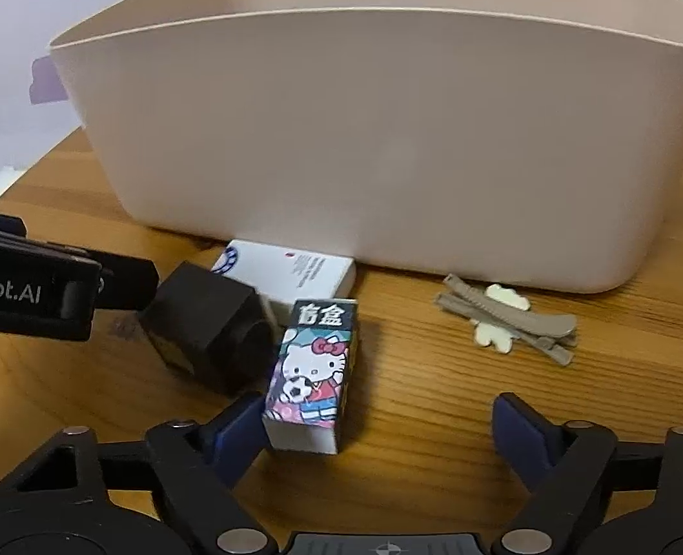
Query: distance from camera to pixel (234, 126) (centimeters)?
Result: I'd say 16.8 cm.
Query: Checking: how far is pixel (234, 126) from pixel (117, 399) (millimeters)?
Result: It comes to 118 mm.
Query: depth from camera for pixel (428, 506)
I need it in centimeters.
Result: Close to 13.9 cm.
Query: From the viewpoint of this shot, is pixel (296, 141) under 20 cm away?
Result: Yes.
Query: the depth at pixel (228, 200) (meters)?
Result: I'd estimate 0.203 m.
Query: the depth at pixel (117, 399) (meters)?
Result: The camera is 0.181 m from pixel (117, 399).
